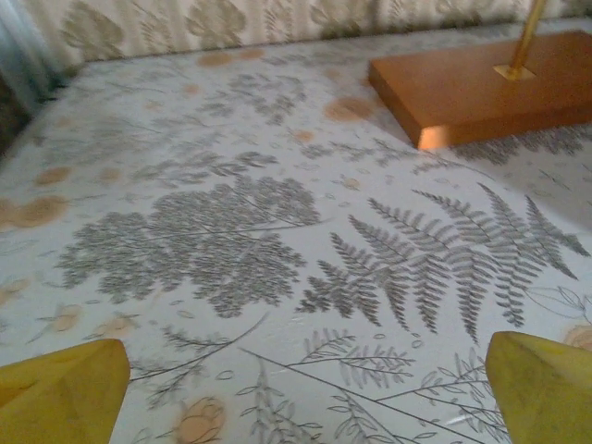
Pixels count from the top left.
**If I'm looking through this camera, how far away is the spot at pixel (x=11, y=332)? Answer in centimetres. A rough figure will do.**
18cm

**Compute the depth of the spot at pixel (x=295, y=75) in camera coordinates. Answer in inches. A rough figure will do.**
14in

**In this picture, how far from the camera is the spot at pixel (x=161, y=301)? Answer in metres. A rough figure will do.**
0.19m

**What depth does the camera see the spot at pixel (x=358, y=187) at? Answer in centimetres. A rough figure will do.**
24cm

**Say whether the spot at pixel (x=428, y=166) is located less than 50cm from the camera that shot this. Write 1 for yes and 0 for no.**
1

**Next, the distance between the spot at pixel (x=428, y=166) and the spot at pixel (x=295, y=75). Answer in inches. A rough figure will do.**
7in

